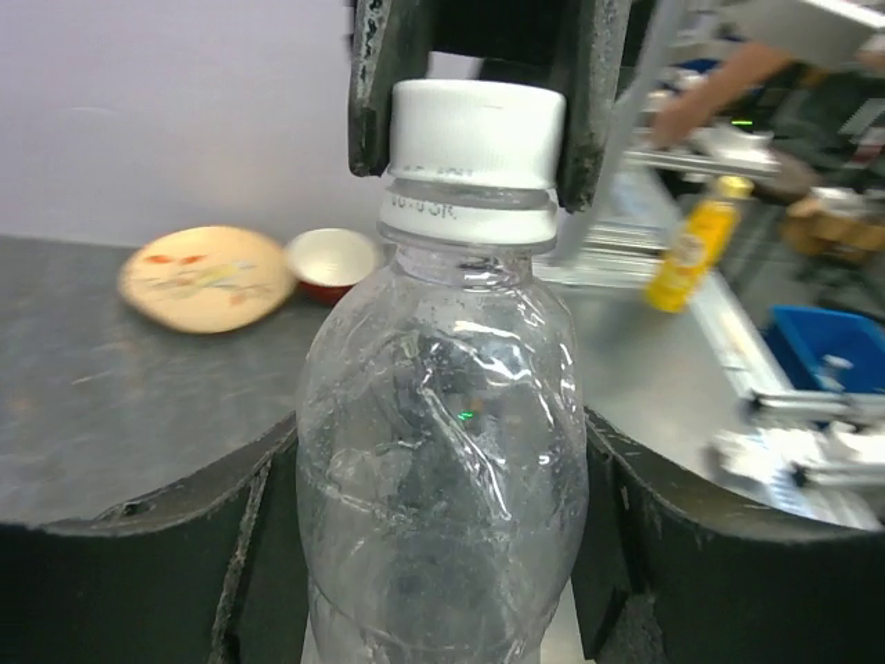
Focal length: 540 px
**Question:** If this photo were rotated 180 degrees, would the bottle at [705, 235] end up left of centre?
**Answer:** Yes

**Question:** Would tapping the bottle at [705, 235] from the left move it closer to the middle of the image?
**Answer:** No

